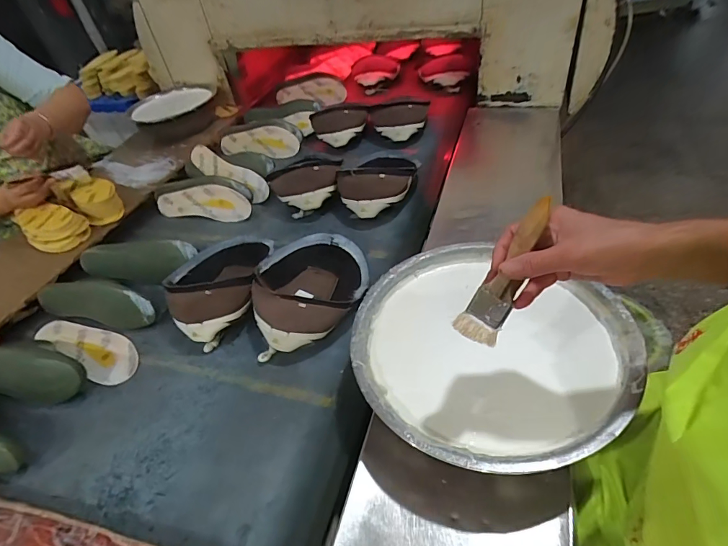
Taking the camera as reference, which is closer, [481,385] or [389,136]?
[481,385]

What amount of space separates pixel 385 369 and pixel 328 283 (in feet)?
0.842

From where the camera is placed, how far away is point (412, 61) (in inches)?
48.76

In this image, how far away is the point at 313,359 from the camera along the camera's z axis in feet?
2.121

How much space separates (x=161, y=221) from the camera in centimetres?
99.9

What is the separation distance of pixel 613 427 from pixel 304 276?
506 mm

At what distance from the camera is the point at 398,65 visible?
1248mm

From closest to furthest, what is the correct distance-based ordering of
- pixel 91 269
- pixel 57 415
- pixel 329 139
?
1. pixel 57 415
2. pixel 91 269
3. pixel 329 139

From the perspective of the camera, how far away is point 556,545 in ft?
1.362

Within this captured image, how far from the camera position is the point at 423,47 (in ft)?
4.095

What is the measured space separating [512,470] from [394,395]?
145 mm

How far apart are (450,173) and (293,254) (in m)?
0.434

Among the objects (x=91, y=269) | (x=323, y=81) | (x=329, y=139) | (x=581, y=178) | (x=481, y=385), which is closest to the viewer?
(x=481, y=385)

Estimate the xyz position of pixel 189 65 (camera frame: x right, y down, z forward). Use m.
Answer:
(-0.577, -0.685, 1.351)

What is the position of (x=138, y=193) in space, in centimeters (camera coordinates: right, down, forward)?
(-57.4, -20.2, 103.9)

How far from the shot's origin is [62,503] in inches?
21.13

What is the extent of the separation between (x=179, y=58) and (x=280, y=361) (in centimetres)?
119.2

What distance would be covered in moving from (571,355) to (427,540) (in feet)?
0.872

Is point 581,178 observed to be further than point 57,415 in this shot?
Yes

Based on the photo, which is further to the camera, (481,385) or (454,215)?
(454,215)

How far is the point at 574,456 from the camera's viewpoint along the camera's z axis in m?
0.392

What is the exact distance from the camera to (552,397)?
17.97 inches

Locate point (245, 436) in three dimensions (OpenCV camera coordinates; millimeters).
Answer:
(-166, 229, 572)
